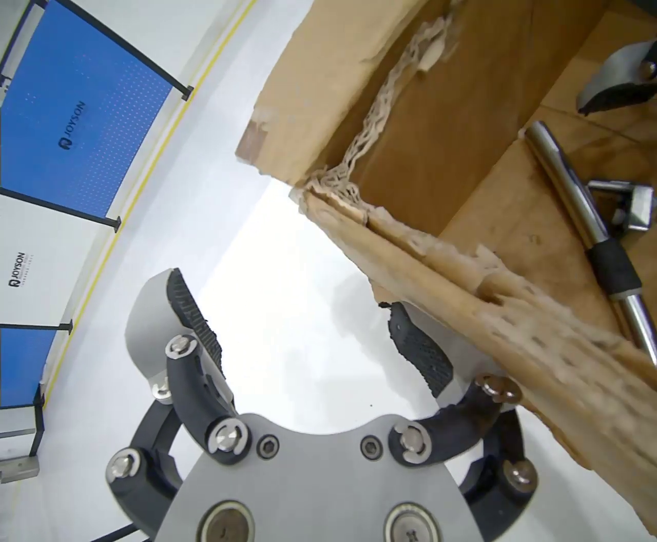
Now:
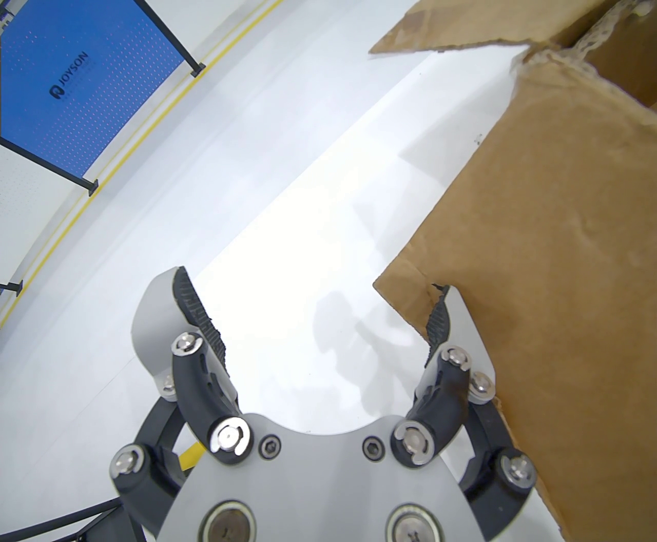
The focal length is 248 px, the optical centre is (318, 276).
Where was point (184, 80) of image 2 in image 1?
[177, 106]
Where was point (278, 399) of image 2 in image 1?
[275, 395]
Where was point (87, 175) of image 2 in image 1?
[109, 214]
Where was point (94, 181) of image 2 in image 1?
[117, 219]
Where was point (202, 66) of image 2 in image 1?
[191, 89]
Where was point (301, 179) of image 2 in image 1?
[270, 189]
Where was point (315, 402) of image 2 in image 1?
[304, 394]
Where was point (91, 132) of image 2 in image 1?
[104, 173]
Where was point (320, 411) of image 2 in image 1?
[309, 402]
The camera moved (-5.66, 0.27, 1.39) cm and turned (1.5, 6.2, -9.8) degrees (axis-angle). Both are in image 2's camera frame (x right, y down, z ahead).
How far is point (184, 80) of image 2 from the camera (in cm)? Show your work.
In image 1: (177, 106)
Lens distortion: too large to triangulate
Depth ~ 198.0 cm
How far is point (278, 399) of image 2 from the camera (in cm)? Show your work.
In image 1: (275, 395)
Lens distortion: small
With the camera's turn undone = (275, 395) rotated by (-1.5, -6.2, 9.8) degrees = (225, 395)
Parallax in x = 225 - 278 = -53 px
Pixels from centre = 225 - 318 = -93 px
Depth = (focal length * move right - pixels from centre * move ahead) / parallax = (248 * (-5.66) - (-93) * 1.39) / (-53) = (-1403.68 - (-129.27)) / (-53) = -1274.41 / (-53) = 24.0 cm
